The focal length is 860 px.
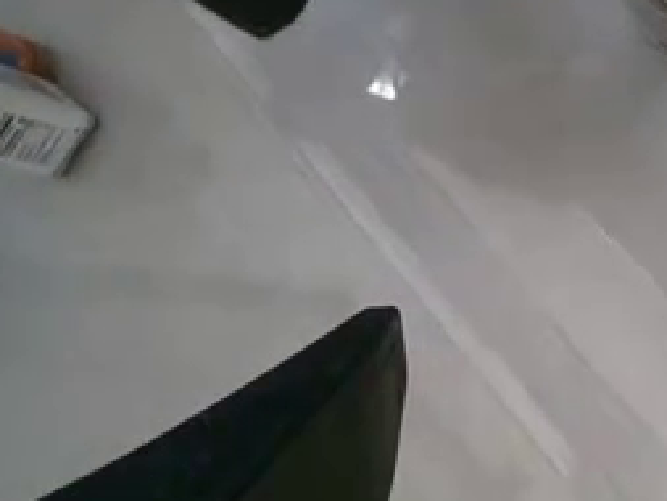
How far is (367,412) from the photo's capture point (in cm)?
9.3

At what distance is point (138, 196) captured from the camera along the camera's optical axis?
19.74 inches

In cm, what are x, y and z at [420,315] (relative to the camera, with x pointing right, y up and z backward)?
(4.2, -3.1, -41.4)

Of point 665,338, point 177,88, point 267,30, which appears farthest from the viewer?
point 177,88

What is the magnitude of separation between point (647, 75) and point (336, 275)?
180 mm

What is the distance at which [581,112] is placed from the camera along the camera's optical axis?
38.6cm

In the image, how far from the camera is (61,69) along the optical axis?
540mm

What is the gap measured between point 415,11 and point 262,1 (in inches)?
7.08

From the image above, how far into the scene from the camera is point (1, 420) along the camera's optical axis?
20.70 inches

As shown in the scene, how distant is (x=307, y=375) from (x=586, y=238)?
0.313 meters

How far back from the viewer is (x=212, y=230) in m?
0.475

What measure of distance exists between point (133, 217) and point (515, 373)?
23.1 cm

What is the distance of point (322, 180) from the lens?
44.8cm

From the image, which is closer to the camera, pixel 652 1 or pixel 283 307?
pixel 652 1

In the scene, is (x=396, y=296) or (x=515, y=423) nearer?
(x=515, y=423)

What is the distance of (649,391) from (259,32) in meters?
0.220

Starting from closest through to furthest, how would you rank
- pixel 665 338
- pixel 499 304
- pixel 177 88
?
pixel 665 338 < pixel 499 304 < pixel 177 88

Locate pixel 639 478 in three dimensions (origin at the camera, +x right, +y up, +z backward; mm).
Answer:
(131, -99, -357)

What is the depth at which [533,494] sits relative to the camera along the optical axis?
14.90 inches

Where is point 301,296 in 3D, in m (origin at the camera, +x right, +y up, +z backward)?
(-0.013, -0.023, -0.446)

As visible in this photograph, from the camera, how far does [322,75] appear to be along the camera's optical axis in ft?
1.492

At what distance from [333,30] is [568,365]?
0.212 metres
